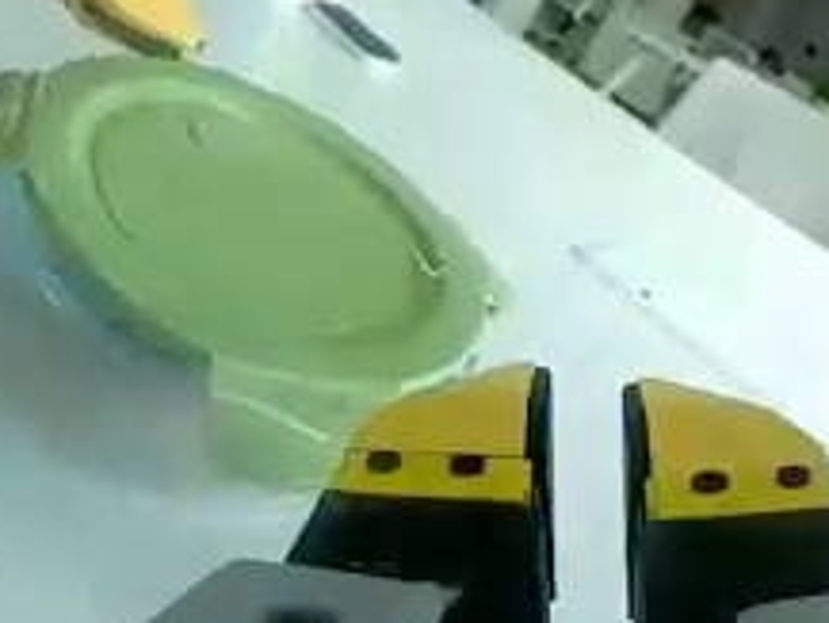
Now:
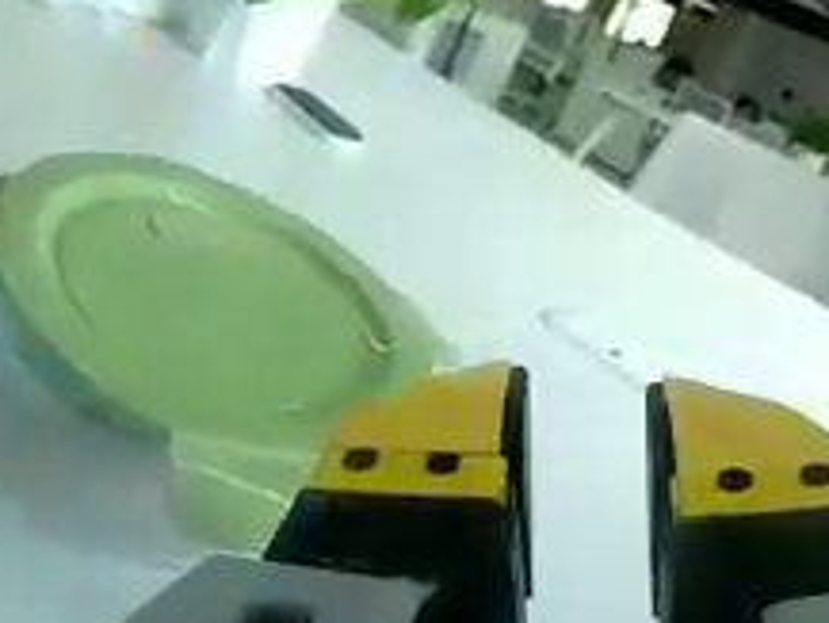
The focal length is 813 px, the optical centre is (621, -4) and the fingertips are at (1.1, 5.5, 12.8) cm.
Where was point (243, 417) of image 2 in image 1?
[286, 341]
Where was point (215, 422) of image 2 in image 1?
[257, 347]
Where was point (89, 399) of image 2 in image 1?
[122, 314]
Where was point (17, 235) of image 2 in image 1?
[49, 137]
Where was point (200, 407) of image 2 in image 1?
[241, 329]
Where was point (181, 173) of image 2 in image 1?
[222, 80]
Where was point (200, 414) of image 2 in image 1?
[241, 337]
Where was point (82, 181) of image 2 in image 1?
[119, 84]
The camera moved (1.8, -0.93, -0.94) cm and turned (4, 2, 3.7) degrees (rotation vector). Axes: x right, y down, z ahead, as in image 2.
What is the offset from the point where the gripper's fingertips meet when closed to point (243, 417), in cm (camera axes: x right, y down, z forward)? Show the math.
Match in image 1: (286, 341)
Lens distortion: too large to triangulate
Depth by eye ≈ 18.3 cm
Right of the camera ≈ -10.4 cm
Down from the camera ≈ 11.5 cm
From the fingertips = (right, down, depth) − fingertips = (-10.4, 11.5, 18.3) − (1.1, 5.5, 12.8) = (-11.5, 6.0, 5.5) cm
If I closed now, would that point be between the fingertips? no
